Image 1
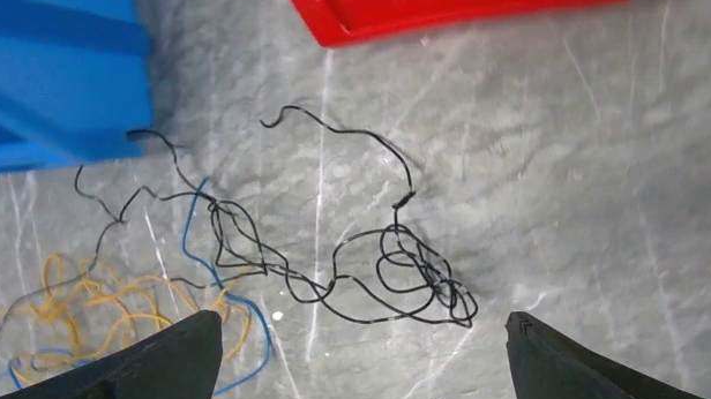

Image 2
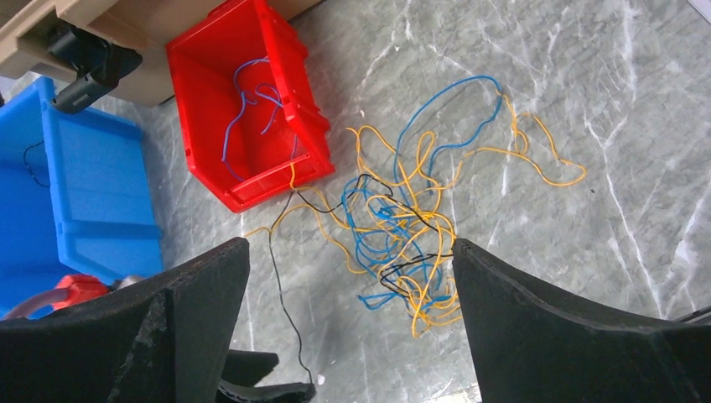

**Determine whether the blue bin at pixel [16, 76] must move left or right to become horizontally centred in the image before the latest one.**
right

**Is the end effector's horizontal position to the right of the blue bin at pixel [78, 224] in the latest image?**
Yes.

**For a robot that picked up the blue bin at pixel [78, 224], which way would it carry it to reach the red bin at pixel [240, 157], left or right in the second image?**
right

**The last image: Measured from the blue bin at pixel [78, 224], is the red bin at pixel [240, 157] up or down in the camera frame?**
up

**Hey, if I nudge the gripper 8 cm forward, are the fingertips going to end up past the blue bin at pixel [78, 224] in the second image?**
No.

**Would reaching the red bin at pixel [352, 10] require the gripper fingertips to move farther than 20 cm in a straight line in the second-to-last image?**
No.

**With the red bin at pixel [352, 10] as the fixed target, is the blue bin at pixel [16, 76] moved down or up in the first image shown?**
up

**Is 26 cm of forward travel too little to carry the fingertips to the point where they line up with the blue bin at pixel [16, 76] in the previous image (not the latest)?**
No.

